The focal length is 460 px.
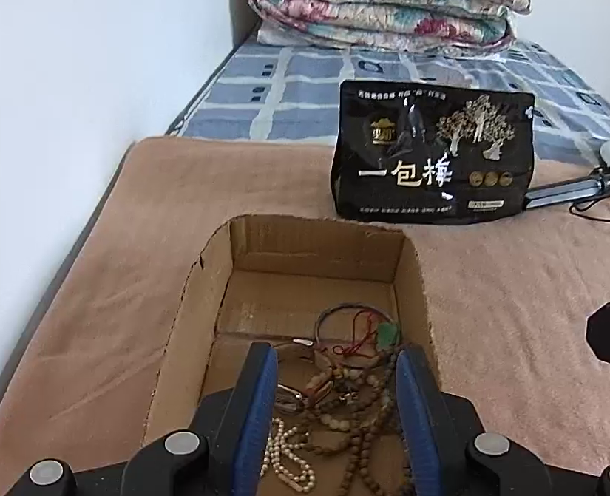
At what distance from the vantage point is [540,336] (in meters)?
0.373

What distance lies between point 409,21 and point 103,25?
0.838 m

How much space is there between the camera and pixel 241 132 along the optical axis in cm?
69.6

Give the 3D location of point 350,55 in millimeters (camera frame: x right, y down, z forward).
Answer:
(109, -477, 1053)

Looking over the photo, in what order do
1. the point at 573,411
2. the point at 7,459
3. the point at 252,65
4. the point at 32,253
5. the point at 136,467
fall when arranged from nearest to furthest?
the point at 136,467, the point at 7,459, the point at 573,411, the point at 32,253, the point at 252,65

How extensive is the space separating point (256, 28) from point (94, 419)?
120.2cm

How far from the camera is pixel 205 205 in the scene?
1.705 feet

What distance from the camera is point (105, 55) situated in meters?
0.489

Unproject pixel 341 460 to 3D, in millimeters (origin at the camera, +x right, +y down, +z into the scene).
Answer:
(23, 144, 284)

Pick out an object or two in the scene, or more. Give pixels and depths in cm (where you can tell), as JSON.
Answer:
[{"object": "white pearl strand", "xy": [287, 452]}, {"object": "open cardboard box", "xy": [188, 314], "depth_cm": 32.4}, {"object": "black snack bag", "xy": [432, 160], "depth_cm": 48.0}]

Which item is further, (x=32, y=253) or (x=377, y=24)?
(x=377, y=24)

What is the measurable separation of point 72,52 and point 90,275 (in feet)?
0.792

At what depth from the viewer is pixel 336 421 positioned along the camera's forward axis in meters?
0.305

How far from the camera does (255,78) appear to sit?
91.8 centimetres

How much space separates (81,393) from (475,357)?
0.325 metres

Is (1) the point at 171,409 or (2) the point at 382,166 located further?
(2) the point at 382,166

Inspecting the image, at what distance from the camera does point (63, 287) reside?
40.2 centimetres

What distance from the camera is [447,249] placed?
0.469 meters
